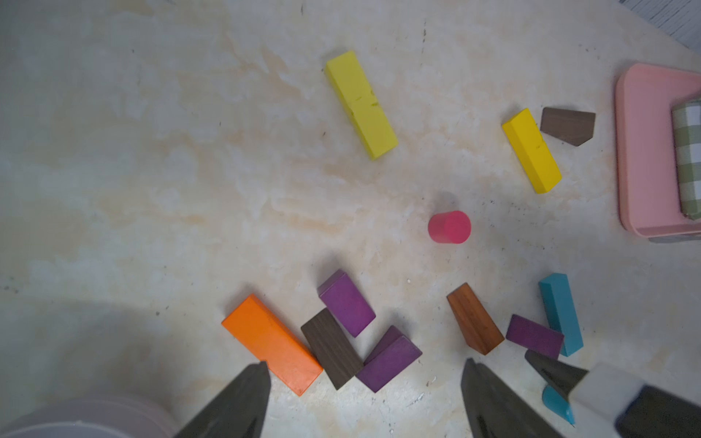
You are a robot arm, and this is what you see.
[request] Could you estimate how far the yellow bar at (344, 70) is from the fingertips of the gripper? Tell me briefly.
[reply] About 22.8 cm.
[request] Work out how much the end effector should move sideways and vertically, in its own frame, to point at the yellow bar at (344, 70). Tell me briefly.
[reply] Go 1.3 cm to the left and 11.0 cm up.
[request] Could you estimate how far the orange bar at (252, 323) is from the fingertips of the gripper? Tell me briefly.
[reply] About 14.0 cm.
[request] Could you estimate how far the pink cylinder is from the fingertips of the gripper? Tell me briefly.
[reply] About 17.1 cm.
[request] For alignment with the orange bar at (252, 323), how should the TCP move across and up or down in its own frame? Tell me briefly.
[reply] You'd move 8.8 cm to the left and 6.6 cm down.
